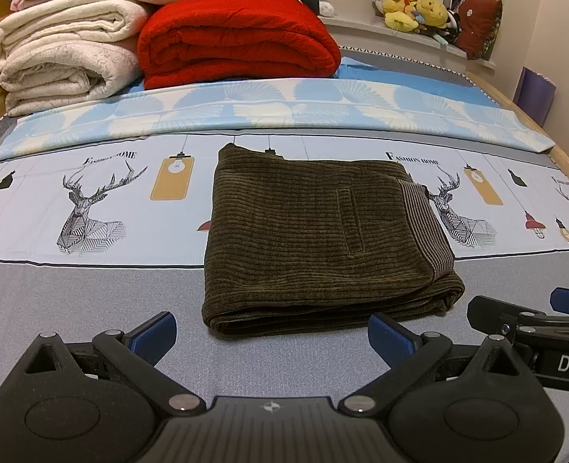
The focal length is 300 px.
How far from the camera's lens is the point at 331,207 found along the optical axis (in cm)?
36.4

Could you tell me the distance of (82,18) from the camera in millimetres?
564

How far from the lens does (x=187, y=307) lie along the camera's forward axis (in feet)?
1.076

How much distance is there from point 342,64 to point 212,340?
40.67 inches

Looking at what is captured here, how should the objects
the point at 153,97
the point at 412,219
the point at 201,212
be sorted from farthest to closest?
1. the point at 153,97
2. the point at 201,212
3. the point at 412,219

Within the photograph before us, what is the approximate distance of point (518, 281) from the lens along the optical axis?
387mm

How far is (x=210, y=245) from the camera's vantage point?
321 mm

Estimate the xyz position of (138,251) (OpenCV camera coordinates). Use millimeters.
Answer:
(-199, 27, 376)

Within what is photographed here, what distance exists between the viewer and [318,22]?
73.6 cm

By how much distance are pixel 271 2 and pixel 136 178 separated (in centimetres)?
63.0

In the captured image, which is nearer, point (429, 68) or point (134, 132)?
point (134, 132)

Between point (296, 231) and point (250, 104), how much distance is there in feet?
1.523

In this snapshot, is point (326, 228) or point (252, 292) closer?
point (252, 292)

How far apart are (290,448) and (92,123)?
80.3 centimetres

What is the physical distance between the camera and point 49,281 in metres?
0.322

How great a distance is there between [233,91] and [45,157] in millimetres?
506

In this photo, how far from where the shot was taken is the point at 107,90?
0.681 m

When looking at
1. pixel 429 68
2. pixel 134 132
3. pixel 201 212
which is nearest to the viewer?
pixel 201 212

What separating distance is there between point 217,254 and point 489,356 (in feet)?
0.903

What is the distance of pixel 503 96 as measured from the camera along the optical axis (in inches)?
42.02

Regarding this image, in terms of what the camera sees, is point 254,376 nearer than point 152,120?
Yes

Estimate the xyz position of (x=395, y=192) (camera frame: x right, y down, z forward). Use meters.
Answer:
(0.146, -0.052, 0.372)

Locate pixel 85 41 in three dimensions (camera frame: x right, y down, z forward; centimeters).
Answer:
(-56.2, -55.6, 58.7)
